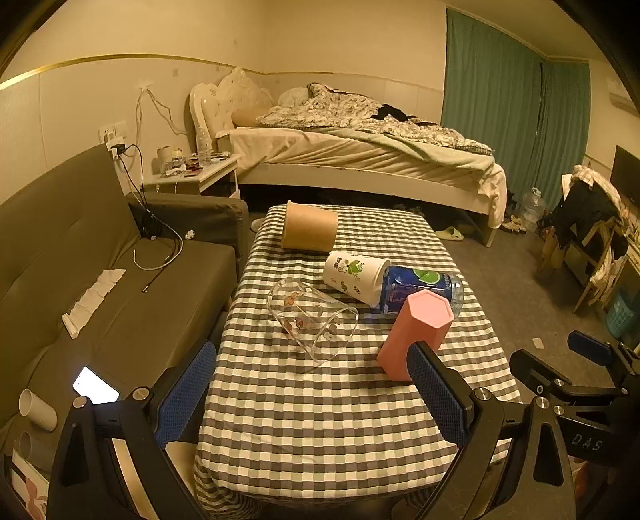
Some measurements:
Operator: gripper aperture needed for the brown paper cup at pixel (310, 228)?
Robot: My estimate is 8.6 cm.
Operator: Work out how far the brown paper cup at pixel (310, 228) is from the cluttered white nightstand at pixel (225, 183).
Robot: Estimated: 118.6 cm.
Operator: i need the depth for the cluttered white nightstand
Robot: That's 135.4 cm.
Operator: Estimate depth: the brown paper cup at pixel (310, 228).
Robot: About 39.6 cm.
